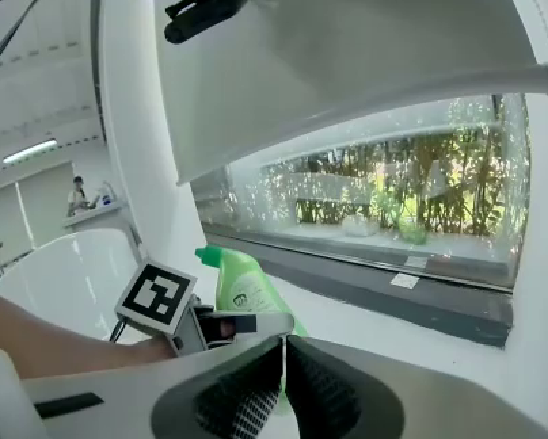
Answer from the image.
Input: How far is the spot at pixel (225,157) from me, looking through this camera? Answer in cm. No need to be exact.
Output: Around 37 cm.
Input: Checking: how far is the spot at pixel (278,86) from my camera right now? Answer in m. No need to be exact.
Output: Maybe 0.23 m.
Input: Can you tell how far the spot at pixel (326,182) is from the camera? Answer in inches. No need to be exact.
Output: Looks like 25 in.
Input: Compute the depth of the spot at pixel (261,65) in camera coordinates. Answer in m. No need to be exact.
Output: I'd say 0.24 m.
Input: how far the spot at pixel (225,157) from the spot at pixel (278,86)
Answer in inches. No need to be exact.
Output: Looks like 7 in.
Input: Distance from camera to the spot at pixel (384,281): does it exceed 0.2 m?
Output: yep
